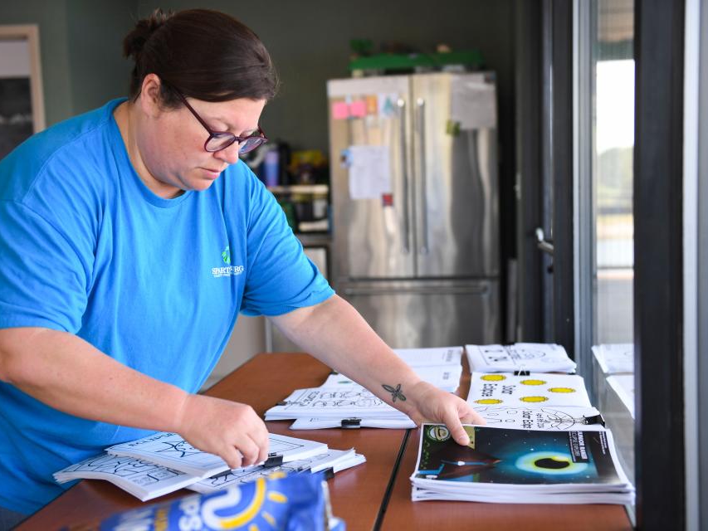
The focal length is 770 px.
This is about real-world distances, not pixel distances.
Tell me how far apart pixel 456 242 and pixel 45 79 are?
2.45 metres

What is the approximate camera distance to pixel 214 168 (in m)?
1.26

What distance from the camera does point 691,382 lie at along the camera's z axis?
1.02 meters

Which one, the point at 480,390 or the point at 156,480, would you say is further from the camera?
the point at 480,390

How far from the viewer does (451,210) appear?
421 cm

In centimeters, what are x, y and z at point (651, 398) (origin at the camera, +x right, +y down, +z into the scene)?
(39, 18, 101)

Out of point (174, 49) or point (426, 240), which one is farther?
point (426, 240)

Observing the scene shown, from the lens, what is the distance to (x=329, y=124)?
183 inches

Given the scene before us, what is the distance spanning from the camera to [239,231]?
1.42 m

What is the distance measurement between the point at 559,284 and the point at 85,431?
1.52m

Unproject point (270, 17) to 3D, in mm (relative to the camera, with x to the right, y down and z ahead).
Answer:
(-549, -1645, 5072)

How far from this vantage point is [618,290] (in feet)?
6.20

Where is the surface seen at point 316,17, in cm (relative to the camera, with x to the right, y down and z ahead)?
(-25, -164, 504)

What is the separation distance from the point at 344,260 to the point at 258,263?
2.91 m

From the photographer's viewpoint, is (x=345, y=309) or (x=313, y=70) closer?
(x=345, y=309)

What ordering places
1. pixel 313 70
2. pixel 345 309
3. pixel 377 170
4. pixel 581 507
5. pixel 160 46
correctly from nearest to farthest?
1. pixel 581 507
2. pixel 160 46
3. pixel 345 309
4. pixel 377 170
5. pixel 313 70

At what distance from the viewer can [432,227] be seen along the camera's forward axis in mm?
4247

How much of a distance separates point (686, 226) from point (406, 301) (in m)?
3.33

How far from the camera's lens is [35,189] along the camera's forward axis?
110 cm

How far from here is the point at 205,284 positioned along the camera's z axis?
4.42 ft

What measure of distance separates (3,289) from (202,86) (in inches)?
16.0

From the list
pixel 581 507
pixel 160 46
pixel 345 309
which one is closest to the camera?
pixel 581 507

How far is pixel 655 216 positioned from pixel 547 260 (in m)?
2.05
